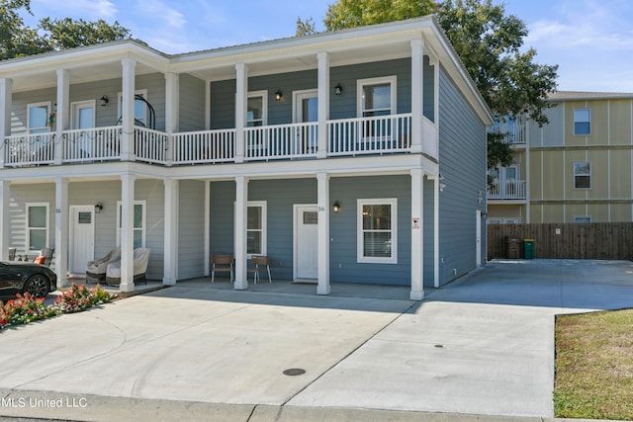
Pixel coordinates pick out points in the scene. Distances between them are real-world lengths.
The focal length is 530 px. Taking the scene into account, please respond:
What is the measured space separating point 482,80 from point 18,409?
22710 mm

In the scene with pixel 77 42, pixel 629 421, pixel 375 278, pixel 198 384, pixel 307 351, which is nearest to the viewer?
pixel 629 421

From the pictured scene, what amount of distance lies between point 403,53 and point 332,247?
534 centimetres

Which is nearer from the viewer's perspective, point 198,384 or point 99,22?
point 198,384

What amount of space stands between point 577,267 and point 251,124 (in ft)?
44.3

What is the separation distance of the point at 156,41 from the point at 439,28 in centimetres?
1980

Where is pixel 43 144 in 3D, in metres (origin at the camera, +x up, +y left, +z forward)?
(1.80, 7.42, 14.40)

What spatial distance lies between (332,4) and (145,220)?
652 inches

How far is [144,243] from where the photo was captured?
49.1ft

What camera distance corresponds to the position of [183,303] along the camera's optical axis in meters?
11.5

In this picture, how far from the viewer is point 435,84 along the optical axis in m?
13.4

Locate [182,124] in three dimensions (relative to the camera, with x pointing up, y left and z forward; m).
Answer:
(2.43, 3.74, 14.80)

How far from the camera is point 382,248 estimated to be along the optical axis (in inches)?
547

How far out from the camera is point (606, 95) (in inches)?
1076

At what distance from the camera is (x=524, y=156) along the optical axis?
28.5 m

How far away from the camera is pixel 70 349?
7.77m

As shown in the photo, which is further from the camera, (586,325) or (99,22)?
(99,22)

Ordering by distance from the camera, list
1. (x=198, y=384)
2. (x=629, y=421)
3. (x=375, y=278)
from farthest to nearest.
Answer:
(x=375, y=278) → (x=198, y=384) → (x=629, y=421)

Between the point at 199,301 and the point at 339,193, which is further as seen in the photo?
the point at 339,193

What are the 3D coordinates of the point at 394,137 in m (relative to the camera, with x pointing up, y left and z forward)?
(1.81, -1.92, 13.14)

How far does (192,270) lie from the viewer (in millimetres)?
15180

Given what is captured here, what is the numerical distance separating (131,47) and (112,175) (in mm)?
3126

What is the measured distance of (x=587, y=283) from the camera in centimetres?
1473
